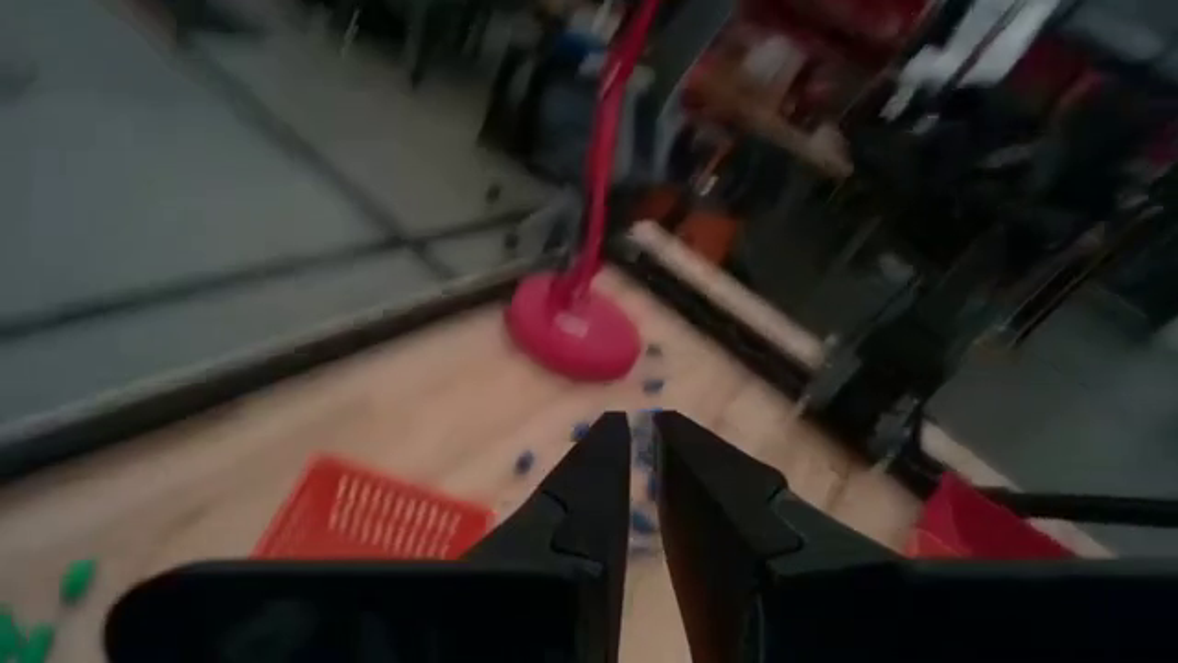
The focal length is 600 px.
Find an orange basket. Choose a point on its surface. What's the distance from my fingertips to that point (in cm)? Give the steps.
Where the fingertips would meet: at (648, 441), depth ≈ 11.0 cm
Orange basket: at (354, 514), depth ≈ 35.6 cm
Ahead = object depth − fingertip depth = 35.6 − 11.0 = 24.6 cm
Right of the fingertips ≈ -15.3 cm
Down from the fingertips ≈ 8.7 cm
Distance = √(ahead² + right² + down²) = √(24.6² + (-15.3)² + 8.7²) = 30.2 cm
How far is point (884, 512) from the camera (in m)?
0.62
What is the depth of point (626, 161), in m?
2.28
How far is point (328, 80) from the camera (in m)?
2.81
